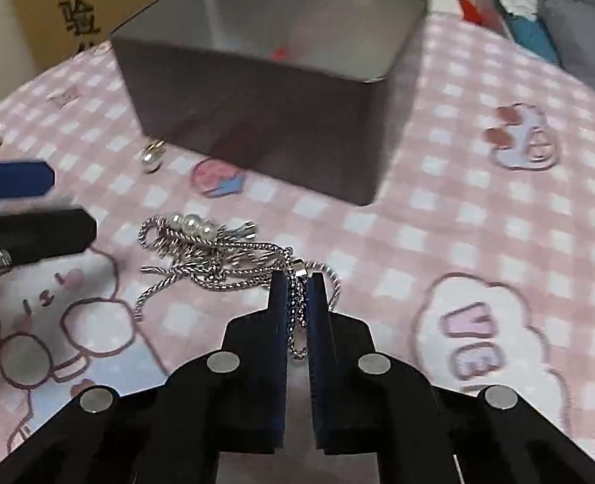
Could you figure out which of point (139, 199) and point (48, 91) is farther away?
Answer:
point (48, 91)
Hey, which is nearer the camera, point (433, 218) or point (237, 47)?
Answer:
point (433, 218)
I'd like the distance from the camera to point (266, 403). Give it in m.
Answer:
0.077 m
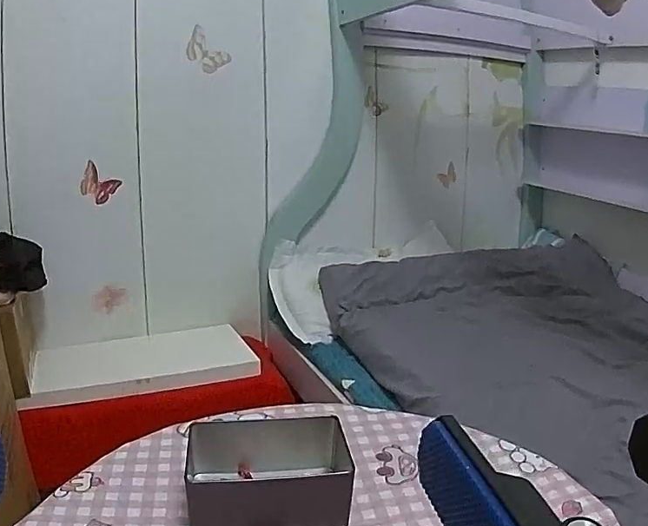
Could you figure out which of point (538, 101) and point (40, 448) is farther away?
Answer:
point (538, 101)
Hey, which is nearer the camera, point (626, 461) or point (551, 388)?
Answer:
point (626, 461)
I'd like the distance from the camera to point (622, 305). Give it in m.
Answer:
1.492 m
